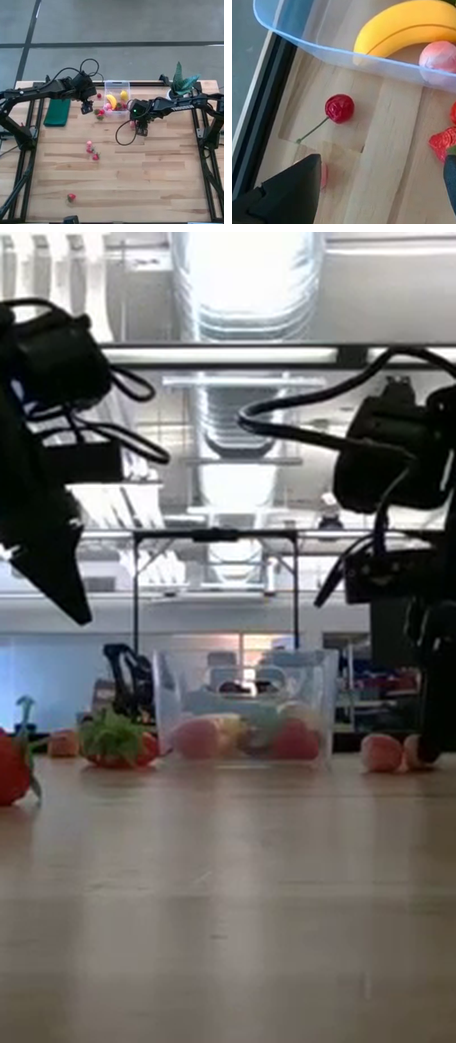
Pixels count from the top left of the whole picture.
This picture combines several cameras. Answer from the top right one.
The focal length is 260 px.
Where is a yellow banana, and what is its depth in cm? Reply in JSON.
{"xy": [414, 26], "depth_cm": 20.0}
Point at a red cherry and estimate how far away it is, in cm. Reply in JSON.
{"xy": [339, 109], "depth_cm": 21.8}
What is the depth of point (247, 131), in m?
0.24
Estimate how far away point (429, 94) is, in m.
0.22
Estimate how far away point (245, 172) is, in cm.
23.7
